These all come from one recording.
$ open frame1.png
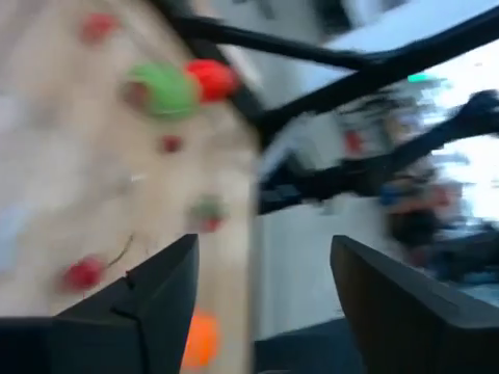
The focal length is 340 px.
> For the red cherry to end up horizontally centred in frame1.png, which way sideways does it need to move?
right
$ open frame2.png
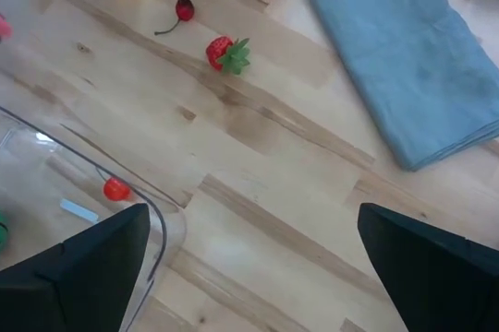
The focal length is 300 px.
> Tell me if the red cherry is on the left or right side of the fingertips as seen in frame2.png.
left
